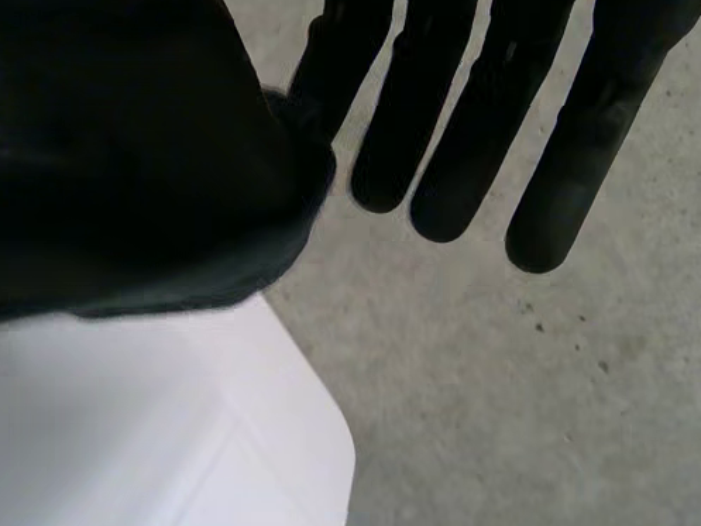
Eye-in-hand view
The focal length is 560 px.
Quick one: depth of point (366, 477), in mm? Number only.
575
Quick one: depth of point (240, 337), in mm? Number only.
444
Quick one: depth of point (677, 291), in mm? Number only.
501
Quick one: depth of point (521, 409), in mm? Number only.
542
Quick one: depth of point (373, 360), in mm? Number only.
546
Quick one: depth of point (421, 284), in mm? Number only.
524
